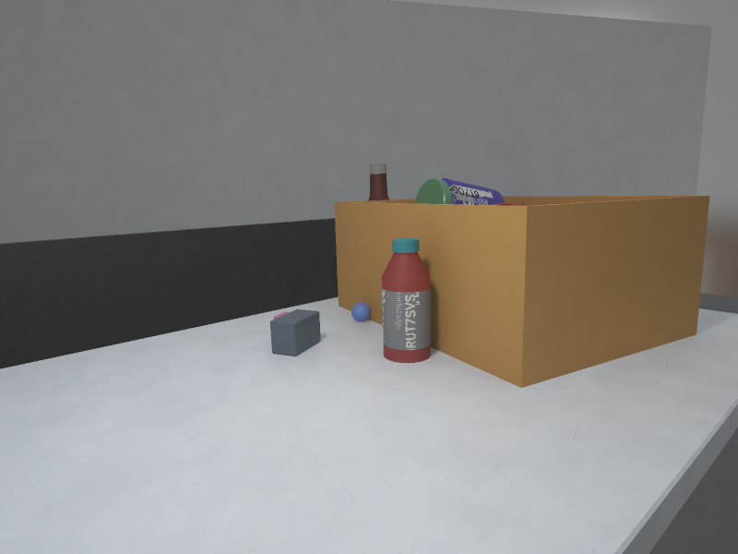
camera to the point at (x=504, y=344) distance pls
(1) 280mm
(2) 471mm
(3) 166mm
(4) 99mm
2

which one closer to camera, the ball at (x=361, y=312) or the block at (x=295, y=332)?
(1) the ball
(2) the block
2

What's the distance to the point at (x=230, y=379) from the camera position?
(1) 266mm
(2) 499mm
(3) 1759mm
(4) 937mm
2

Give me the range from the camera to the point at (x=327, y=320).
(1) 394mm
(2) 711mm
2

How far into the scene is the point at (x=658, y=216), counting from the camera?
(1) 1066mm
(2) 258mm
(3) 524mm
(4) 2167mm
3

